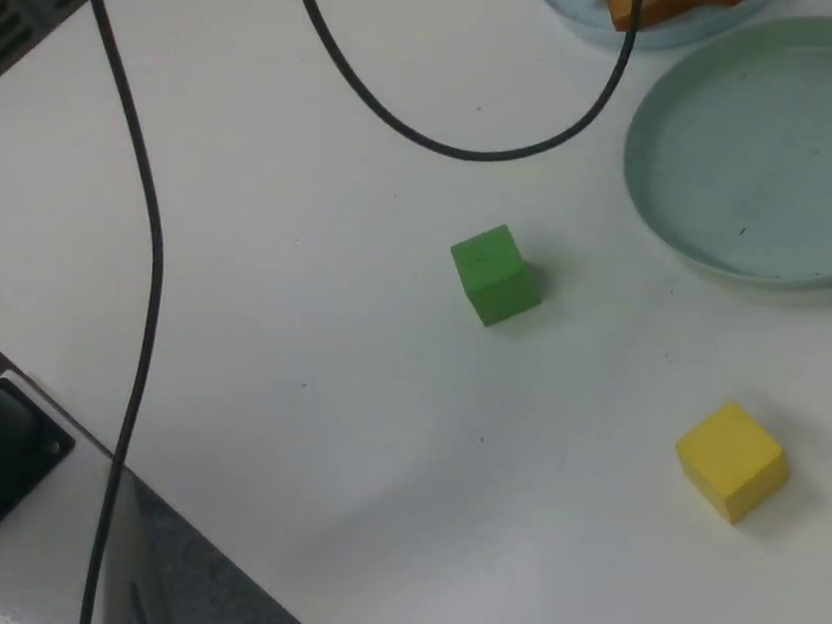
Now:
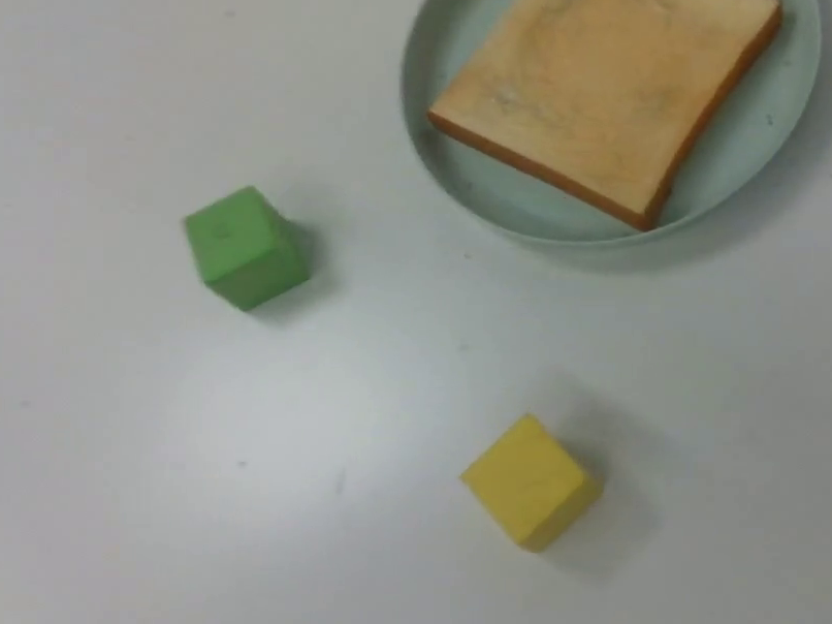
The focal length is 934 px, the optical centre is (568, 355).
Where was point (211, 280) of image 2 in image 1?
[471, 292]
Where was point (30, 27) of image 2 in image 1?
[322, 116]
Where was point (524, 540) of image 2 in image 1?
[726, 501]
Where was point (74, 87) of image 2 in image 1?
[356, 159]
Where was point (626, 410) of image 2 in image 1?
[807, 416]
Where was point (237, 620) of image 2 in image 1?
[467, 563]
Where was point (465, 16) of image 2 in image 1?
[677, 117]
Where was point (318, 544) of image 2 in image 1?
[538, 507]
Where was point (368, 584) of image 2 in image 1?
[580, 540]
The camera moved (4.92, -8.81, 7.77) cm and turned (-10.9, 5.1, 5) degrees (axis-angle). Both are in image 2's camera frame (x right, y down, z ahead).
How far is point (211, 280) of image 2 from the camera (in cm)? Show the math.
Same point in image 1: (471, 292)
Lens distortion: small
Without the rotation = (471, 292) rotated by (10.9, -5.1, -5) degrees = (368, 120)
Shift in y = 120 − 280 = -160 px
Pixels from centre = 120 − 355 = -235 px
Depth = (focal length × move down − pixels from centre × move ahead) / shift = (934 × (-8.81) − (-235) × 7.77) / (-160) = (-8228.54 − (-1825.95)) / (-160) = -6402.59 / (-160) = 40.0 cm
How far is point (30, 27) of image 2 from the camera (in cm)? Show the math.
Same point in image 1: (322, 116)
Lens distortion: small
Without the rotation = (322, 116) rotated by (10.9, -5.1, -5) degrees = (179, -67)
Shift in x = 179 − 30 = 149 px
Pixels from centre = 179 − 568 = -389 px
Depth = (focal length × move right − pixels from centre × move ahead) / shift = (934 × 4.92 − (-389) × 7.77) / 149 = (4595.28 − (-3022.53)) / 149 = 7617.81 / 149 = 51.1 cm
